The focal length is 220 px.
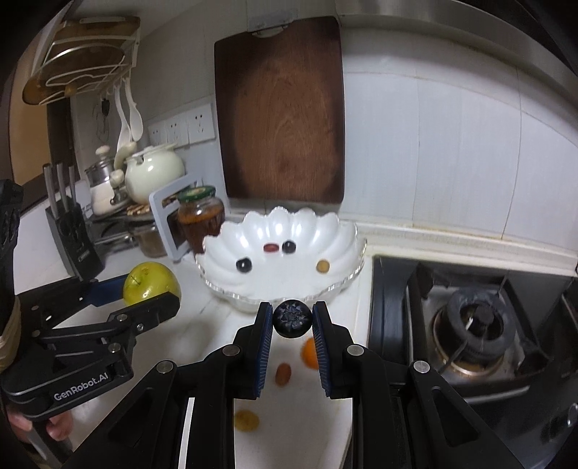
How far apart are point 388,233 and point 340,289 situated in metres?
0.23

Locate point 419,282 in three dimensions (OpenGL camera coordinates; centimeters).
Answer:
(18.9, -5.1, -29.1)

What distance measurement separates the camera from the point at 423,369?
0.06 meters

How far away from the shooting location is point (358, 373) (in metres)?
0.07

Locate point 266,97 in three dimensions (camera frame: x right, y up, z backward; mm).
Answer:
(-51, 291, -359)

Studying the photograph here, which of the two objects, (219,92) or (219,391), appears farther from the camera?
(219,92)

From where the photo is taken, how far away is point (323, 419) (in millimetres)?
183

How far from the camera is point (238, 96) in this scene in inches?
14.57

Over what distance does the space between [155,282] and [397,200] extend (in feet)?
1.44

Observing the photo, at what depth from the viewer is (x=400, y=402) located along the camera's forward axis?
0.203 feet

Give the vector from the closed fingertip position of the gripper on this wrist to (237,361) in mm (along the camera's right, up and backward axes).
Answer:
(-21, -6, 56)

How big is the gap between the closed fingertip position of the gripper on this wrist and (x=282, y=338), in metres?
0.18

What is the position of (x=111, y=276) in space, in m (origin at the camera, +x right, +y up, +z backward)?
(-0.465, -0.072, -0.431)

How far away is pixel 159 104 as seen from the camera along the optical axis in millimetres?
445

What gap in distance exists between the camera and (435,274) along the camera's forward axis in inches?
10.70

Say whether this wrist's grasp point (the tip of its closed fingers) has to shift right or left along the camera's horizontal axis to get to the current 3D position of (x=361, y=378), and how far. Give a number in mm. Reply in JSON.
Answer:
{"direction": "right", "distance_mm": 22}

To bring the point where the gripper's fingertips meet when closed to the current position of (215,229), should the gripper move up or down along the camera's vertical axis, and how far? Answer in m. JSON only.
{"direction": "up", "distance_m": 0.074}

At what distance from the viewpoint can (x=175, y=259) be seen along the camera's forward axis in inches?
17.42

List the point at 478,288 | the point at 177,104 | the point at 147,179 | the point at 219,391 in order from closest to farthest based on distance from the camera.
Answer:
1. the point at 219,391
2. the point at 478,288
3. the point at 147,179
4. the point at 177,104

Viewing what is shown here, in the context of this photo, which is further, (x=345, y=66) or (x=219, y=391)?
(x=345, y=66)

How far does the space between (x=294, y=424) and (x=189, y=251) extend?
43.5 cm

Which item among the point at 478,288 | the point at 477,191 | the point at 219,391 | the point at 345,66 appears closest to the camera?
the point at 219,391

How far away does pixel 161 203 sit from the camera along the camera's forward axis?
388mm

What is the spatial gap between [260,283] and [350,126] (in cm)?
33.7

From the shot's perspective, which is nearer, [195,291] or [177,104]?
[195,291]

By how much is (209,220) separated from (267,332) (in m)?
0.36

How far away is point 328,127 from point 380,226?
0.753 feet
